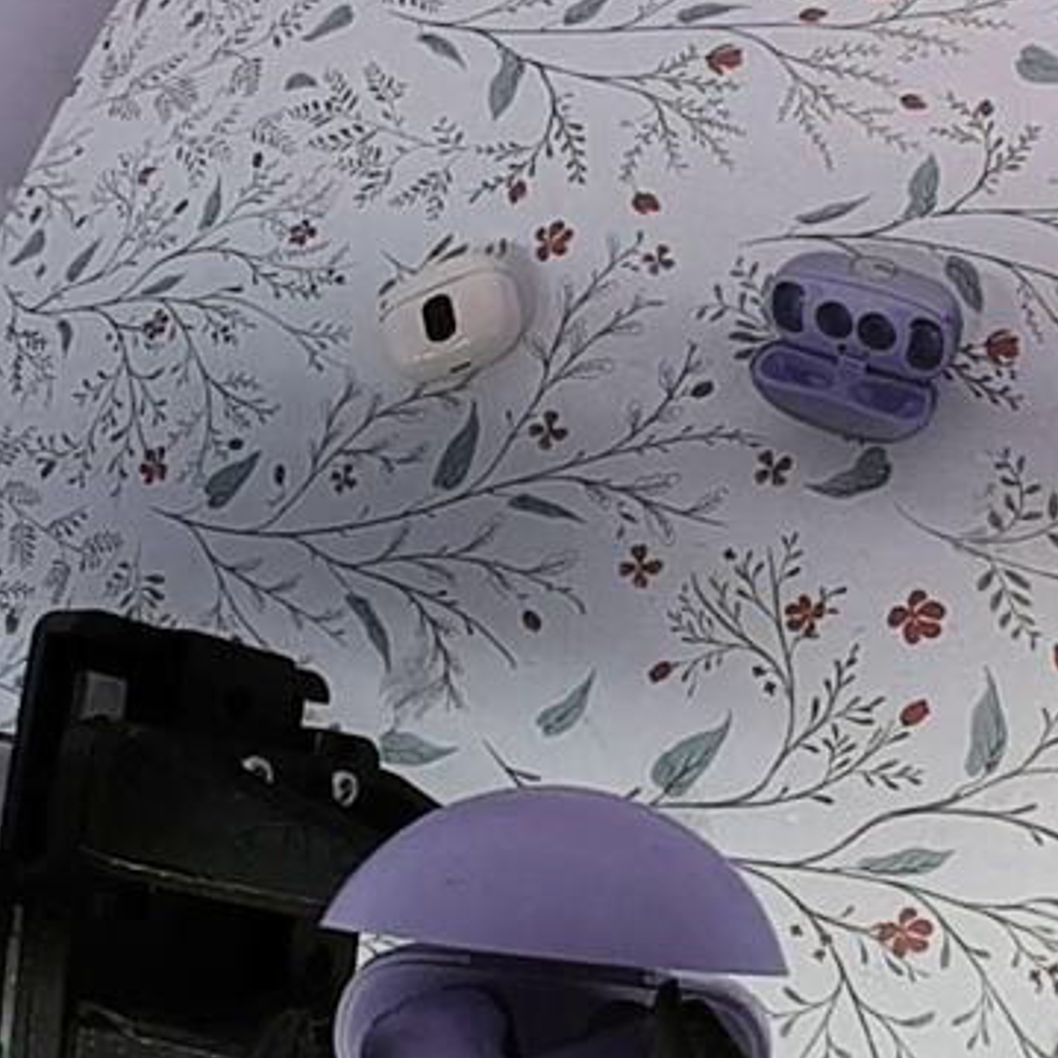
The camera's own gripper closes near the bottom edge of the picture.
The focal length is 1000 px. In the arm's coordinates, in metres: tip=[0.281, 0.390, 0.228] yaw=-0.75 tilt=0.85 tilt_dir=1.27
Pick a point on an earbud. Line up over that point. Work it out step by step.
Earbud: at (442, 1056)
Going straight down, the gripper lands at: (524, 1033)
Gap right in the picture ≈ -0.006 m
Gap up in the picture ≈ -0.002 m
Picture right, in the arm's axes = (cos(yaw), sin(yaw)) = (cos(-0.75), sin(-0.75)) = (0.732, -0.682)
Picture up, in the arm's axes = (-sin(yaw), cos(yaw)) = (0.682, 0.732)
Move = gap right × picture right + gap up × picture up = -0.006 × (0.732, -0.682) + (-0.002) × (0.682, 0.732) = (-0.006, 0.003) m
Goal = tip + move = (0.281, 0.390) + (-0.006, 0.003) = (0.275, 0.393) m
Length of the move = √((-0.006)² + 0.003²) = 0.007 m
Already lined up (within 0.02 m)? 0.007 < 0.02, so yes
